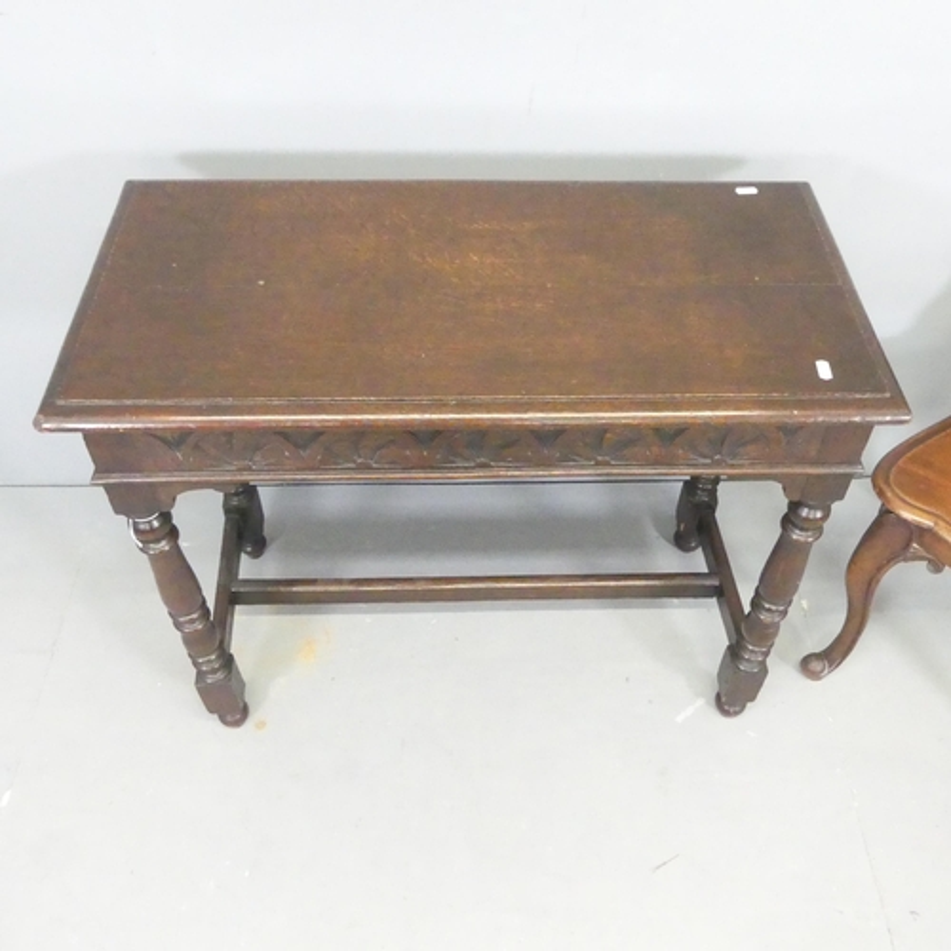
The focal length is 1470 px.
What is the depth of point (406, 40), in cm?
180.2
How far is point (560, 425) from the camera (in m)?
1.55
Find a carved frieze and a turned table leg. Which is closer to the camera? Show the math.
Carved frieze: pixel (449, 447), depth ≈ 160.5 cm
Turned table leg: pixel (769, 607), depth ≈ 184.7 cm
Compare the depths: 160.5 < 184.7
Closer: carved frieze
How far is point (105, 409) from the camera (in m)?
1.54
